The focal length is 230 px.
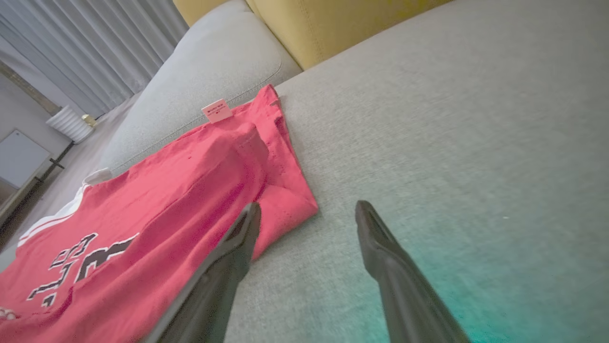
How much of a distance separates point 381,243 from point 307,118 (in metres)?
0.160

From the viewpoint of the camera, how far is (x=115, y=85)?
10.220ft

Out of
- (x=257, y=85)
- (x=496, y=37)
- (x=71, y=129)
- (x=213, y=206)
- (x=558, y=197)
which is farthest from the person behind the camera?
(x=71, y=129)

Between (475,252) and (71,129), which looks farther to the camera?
(71,129)

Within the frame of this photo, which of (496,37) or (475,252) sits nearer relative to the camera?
(475,252)

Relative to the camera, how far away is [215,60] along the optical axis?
616 mm

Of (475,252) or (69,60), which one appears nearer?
(475,252)

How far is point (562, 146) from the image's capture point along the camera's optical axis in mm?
114

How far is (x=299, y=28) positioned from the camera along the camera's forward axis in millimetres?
419

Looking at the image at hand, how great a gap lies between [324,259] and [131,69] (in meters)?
4.084

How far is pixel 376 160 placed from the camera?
0.501 feet

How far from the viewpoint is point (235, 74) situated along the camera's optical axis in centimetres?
51.1

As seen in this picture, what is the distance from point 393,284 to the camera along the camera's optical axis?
71 mm

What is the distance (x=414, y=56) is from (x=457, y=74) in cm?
5.8

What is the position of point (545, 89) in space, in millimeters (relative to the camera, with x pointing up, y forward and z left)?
(63, 139, -150)

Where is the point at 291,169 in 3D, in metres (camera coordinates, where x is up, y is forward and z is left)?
(0.015, 0.167, 0.009)

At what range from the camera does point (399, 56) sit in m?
0.231

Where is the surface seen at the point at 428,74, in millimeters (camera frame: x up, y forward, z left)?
(96, 191, -102)

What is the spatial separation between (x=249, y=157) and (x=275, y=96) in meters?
0.141

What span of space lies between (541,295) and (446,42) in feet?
0.751

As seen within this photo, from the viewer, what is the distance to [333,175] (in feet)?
0.516

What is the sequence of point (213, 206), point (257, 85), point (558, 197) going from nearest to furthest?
1. point (558, 197)
2. point (213, 206)
3. point (257, 85)

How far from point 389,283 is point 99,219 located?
30.5 centimetres
